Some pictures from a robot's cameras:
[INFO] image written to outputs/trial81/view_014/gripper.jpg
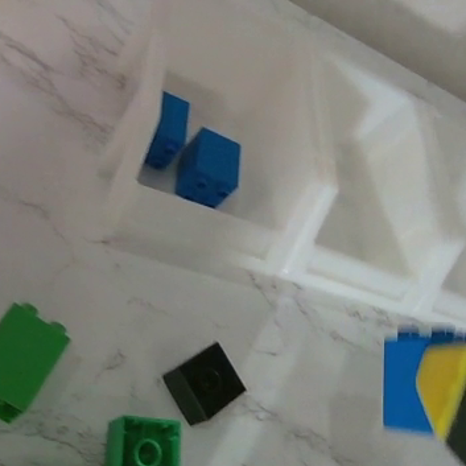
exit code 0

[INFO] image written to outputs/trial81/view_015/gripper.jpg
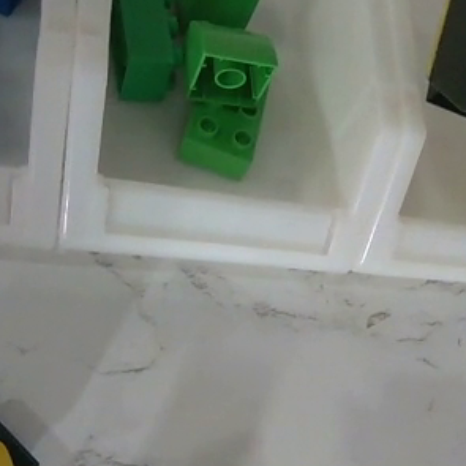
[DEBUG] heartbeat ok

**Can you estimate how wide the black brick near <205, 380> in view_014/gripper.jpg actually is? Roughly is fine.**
0.04 meters

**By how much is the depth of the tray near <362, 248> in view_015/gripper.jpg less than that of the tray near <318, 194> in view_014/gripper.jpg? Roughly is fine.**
0.05 meters

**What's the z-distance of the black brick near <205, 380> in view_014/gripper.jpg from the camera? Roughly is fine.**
0.28 meters

